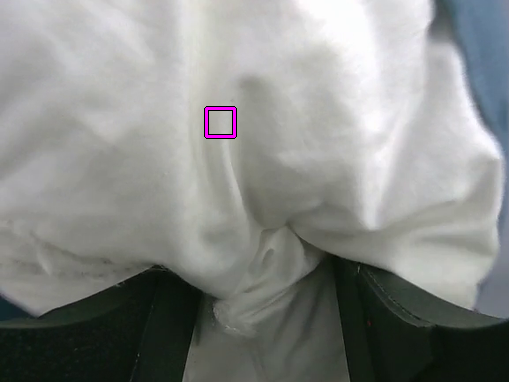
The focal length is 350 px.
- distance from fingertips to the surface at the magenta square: 2.9 inches
